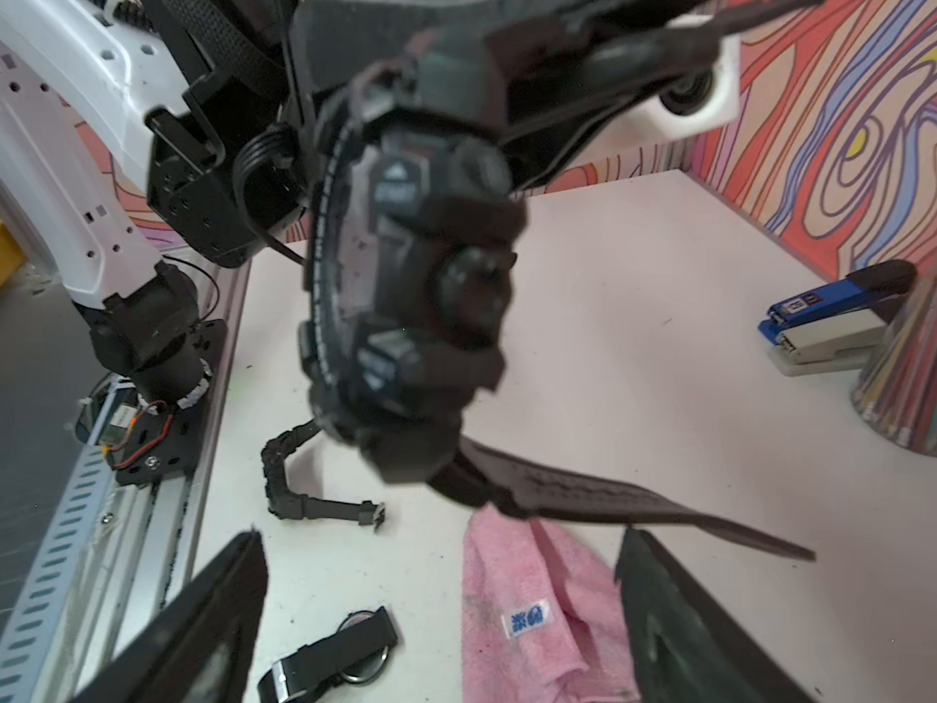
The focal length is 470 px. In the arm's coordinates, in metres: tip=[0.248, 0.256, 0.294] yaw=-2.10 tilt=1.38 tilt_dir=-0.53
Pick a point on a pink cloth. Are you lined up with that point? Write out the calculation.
Pink cloth: at (542, 617)
Spot straight below the gripper: (450, 557)
Offset right in the picture ≈ 0.051 m
Offset up in the picture ≈ 0.074 m (measured in the arm's xy plane; from this camera angle, the point appears below the landing spot)
Picture right, in the arm's axes = (cos(yaw), sin(yaw)) = (cos(-2.10), sin(-2.10)) = (-0.505, -0.863)
Picture up, in the arm's axes = (-sin(yaw), cos(yaw)) = (0.863, -0.505)
Move = offset right · picture right + offset up · picture up = 0.051 · (-0.505, -0.863) + 0.074 · (0.863, -0.505) = (0.038, -0.081) m
Target = tip + move = (0.248, 0.256) + (0.038, -0.081) = (0.286, 0.175) m
Length of the move = √(0.038² + (-0.081)²) = 0.089 m
Lined up (within 0.02 m)? 0.089 ≥ 0.02, so no
